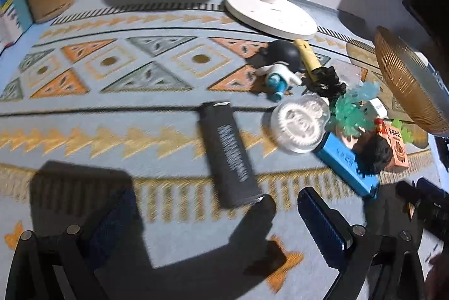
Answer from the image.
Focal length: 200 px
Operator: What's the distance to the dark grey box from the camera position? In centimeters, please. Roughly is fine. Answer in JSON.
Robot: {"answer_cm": 13}
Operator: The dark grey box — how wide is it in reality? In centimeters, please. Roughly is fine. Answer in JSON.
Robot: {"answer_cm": 3}
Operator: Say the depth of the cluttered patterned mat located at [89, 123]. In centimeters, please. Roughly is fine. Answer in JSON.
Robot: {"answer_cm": 14}
